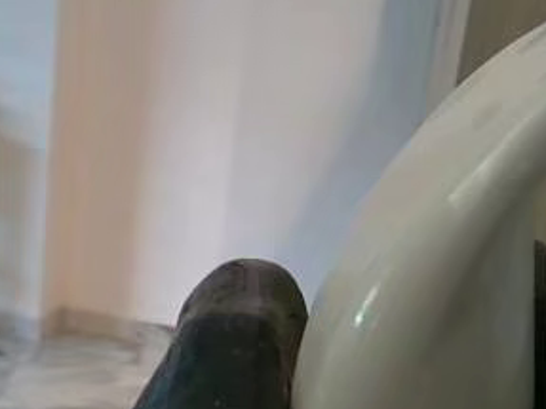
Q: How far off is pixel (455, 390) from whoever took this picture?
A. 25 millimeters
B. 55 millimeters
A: B
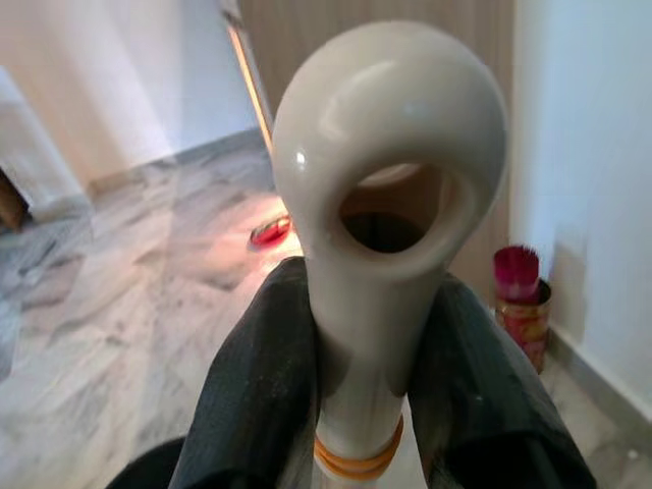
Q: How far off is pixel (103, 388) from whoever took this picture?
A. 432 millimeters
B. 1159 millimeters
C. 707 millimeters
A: B
